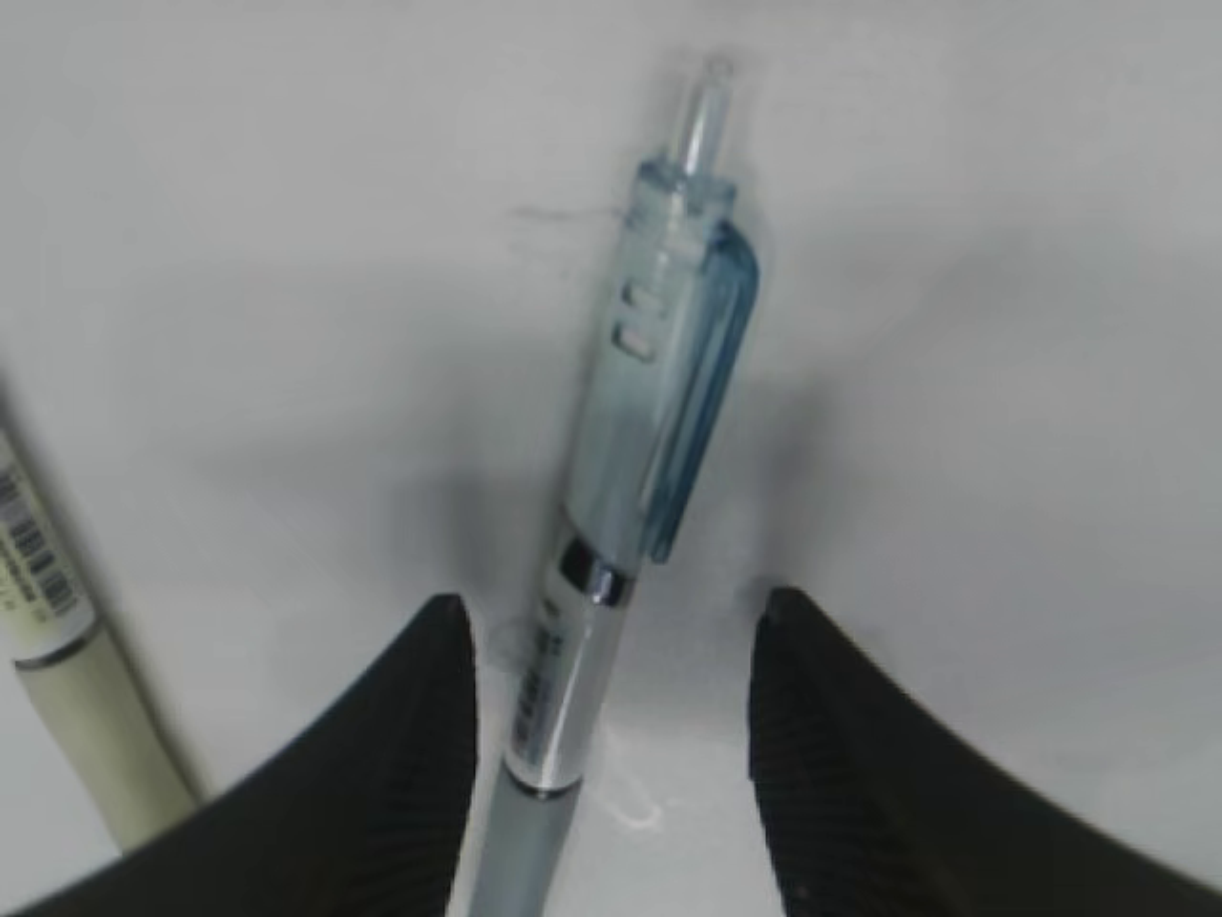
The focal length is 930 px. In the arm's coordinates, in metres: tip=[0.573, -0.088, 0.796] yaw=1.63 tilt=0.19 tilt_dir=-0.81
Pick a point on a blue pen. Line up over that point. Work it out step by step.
Blue pen: at (631, 461)
Where the gripper would land: (606, 619)
Error right in the image ≈ 0.002 m
Error up in the image ≈ 0.025 m
Image right, in the arm's axes = (cos(yaw), sin(yaw)) = (cos(1.63), sin(1.63)) = (-0.059, 0.998)
Image up, in the arm's axes = (-sin(yaw), cos(yaw)) = (-0.998, -0.059)
Move = error right * image right + error up * image up = 0.002 * (-0.059, 0.998) + 0.025 * (-0.998, -0.059) = (-0.025, 0.001) m
New position = tip + move = (0.573, -0.088) + (-0.025, 0.001) = (0.548, -0.087) m
Distance to move = sqrt((-0.025)^2 + 0.001^2) = 0.025 m
Lined up already (within 0.02 m)? 0.025 >= 0.02, so no
